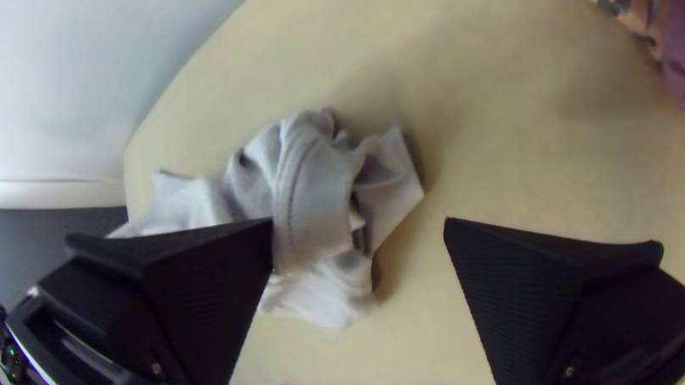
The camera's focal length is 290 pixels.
* **viewer distance to pixel (469, 68):** 16.1 cm
* **nearer the camera, pixel (265, 35) or pixel (154, 50):** pixel (265, 35)
* **camera-to-pixel (497, 323) distance:** 7.2 cm
* **lens-to-pixel (591, 227) distance:** 12.7 cm
* **pixel (269, 111) depth from viewpoint:** 26.9 cm
* **depth at pixel (277, 341):** 29.9 cm
* **3D dist pixel (497, 323) to pixel (269, 111):** 25.8 cm
* **real distance pixel (469, 68) to pixel (591, 227):** 12.9 cm
